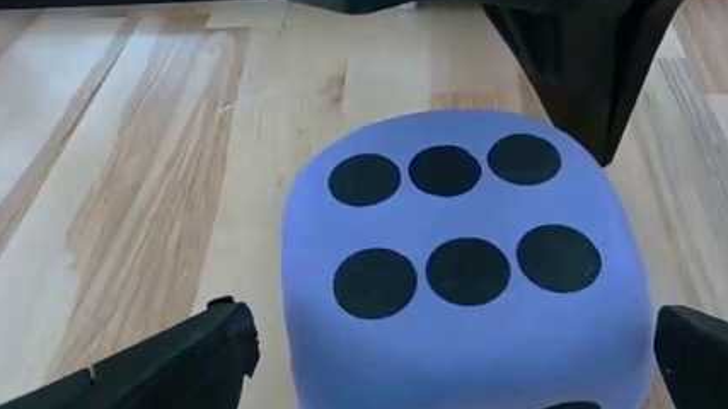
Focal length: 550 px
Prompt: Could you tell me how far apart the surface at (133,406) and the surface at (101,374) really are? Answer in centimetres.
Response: My estimate is 1 cm.

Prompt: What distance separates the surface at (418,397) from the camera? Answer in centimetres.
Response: Roughly 10 cm.

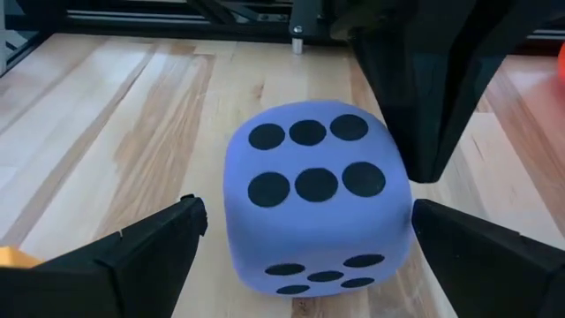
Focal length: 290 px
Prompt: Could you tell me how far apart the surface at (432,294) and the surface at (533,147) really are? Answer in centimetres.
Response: My estimate is 17 cm.

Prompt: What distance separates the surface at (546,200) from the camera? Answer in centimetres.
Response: Roughly 21 cm.

